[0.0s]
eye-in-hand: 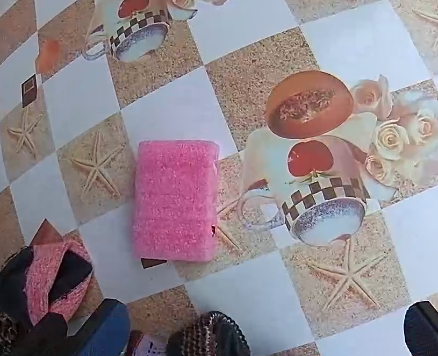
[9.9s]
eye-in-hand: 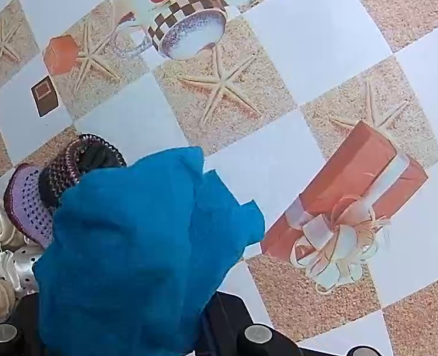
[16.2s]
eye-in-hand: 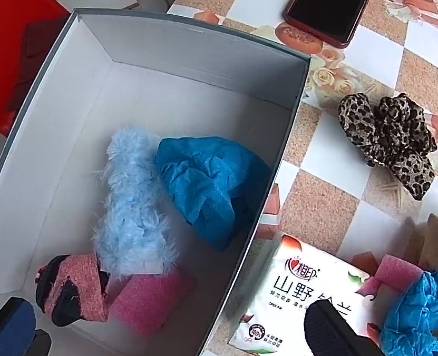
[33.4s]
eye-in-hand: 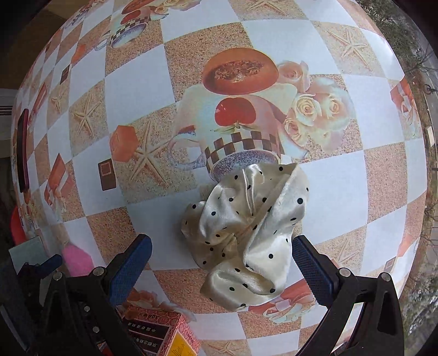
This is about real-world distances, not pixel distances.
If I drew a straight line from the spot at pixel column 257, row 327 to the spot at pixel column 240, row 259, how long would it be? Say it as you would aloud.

fourteen centimetres

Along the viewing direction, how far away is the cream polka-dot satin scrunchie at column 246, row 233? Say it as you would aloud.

seven centimetres

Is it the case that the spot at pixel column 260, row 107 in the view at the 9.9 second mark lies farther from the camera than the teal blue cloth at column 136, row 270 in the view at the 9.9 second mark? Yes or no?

yes

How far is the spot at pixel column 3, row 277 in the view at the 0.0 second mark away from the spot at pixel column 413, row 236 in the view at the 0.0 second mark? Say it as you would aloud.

twenty-seven centimetres

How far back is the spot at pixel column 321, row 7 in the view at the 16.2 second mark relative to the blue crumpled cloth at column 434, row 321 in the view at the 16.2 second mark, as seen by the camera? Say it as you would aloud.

fourteen centimetres

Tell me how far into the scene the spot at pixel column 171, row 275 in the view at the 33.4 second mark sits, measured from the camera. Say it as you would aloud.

thirteen centimetres

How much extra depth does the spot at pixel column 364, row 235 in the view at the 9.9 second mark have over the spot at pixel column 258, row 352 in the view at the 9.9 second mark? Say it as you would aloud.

twelve centimetres

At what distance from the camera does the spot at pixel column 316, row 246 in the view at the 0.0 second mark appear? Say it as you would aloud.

nineteen centimetres

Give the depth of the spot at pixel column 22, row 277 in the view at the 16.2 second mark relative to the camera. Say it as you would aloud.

twenty-nine centimetres

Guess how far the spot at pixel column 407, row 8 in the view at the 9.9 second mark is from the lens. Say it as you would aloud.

seventeen centimetres

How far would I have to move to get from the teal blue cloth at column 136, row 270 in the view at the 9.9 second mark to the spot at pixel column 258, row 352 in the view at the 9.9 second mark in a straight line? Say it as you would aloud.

three centimetres

